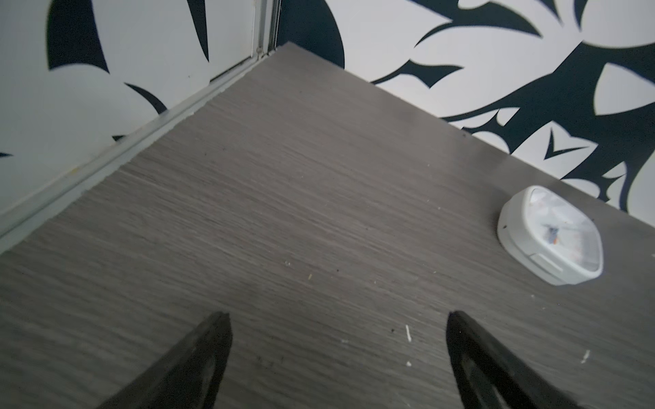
In this picture, how far from the camera is point (121, 81)?

232 mm.

Is the gap between the camera and point (457, 196) smaller than 140 mm?

No.

Depth to point (67, 60), please.

186 mm.

Let me know the depth of point (169, 359).

66 mm.

Could you work out the distance between point (391, 217) and point (425, 170)?

115 mm.

Estimate the camera's range to point (391, 217).

240 mm.

If I'm looking through this camera, how far away is point (328, 228)?

206 mm.

